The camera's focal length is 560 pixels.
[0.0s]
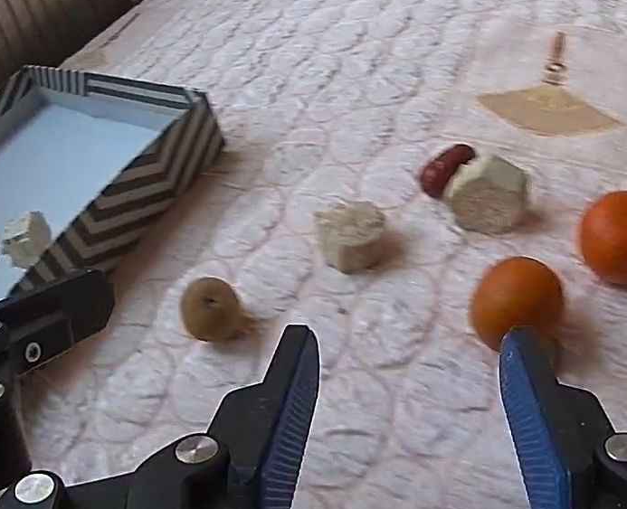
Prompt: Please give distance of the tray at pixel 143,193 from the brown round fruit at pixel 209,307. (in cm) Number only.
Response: 8

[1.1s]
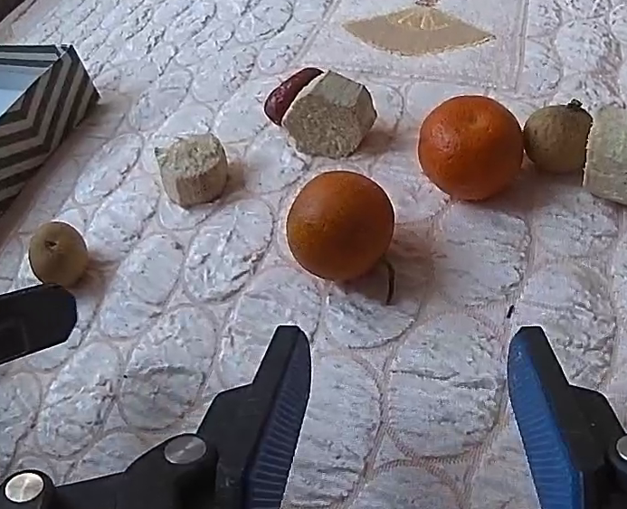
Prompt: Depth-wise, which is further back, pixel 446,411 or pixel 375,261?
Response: pixel 375,261

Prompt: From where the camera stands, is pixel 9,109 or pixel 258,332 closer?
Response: pixel 258,332

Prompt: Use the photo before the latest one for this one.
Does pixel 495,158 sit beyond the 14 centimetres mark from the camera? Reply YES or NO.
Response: YES.

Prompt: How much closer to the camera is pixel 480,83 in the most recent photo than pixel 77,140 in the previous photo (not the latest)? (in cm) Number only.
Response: 14

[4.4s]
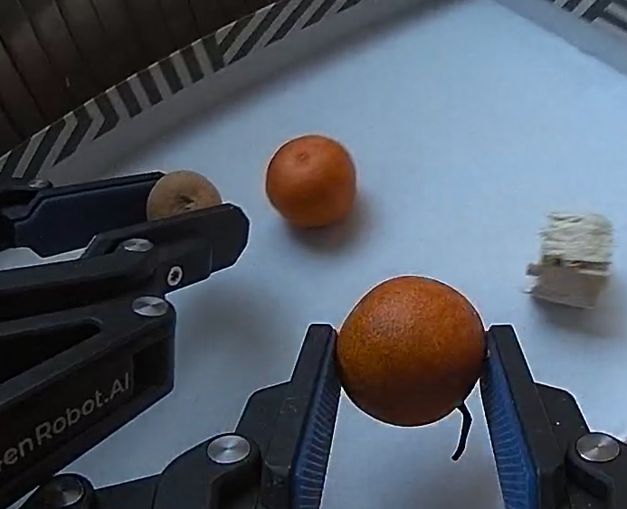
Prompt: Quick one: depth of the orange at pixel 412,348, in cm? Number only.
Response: 11

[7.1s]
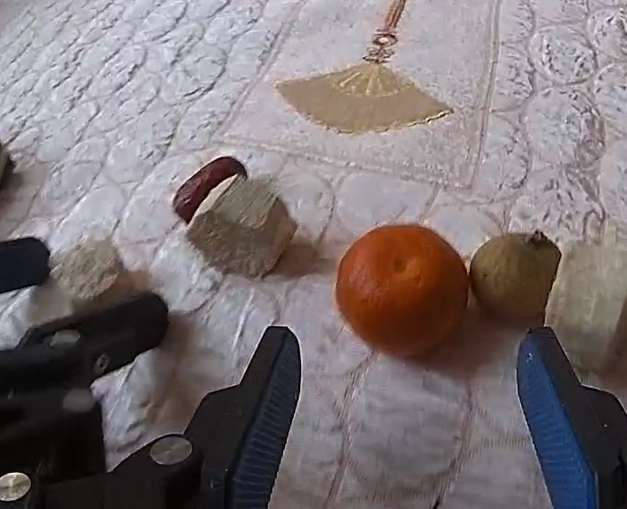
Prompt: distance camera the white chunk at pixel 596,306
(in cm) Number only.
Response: 11

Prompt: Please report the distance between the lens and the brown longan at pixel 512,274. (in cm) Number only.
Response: 13

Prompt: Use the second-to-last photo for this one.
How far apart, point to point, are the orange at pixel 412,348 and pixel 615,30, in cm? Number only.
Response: 19

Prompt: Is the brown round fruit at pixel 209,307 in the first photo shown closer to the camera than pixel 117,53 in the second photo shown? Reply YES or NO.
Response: YES.

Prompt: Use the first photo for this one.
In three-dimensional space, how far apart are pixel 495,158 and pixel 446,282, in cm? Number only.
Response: 5

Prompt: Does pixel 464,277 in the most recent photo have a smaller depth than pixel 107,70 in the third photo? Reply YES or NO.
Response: YES.

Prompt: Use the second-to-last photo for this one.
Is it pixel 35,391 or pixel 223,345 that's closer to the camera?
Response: pixel 35,391

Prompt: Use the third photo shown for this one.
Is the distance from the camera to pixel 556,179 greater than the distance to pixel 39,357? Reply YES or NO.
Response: YES.

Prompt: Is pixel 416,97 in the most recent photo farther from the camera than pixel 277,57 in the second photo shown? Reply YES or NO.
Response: NO.

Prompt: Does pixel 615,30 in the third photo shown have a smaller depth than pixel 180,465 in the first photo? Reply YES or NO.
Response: NO.

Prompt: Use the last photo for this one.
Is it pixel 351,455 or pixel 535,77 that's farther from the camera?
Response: pixel 535,77

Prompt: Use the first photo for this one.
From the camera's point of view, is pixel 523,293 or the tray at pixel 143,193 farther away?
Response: tray at pixel 143,193

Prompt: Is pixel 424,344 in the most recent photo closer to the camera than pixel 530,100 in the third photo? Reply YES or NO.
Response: YES.

